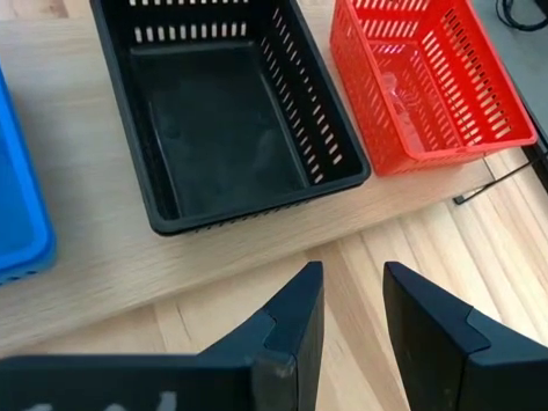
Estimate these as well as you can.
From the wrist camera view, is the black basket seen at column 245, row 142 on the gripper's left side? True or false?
true

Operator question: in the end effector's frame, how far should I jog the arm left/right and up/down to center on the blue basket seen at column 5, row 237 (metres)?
left by 0.172 metres, down by 0.024 metres

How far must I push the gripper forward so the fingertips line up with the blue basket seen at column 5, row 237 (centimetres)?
7.6 centimetres

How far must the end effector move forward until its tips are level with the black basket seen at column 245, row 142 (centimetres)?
15.8 centimetres

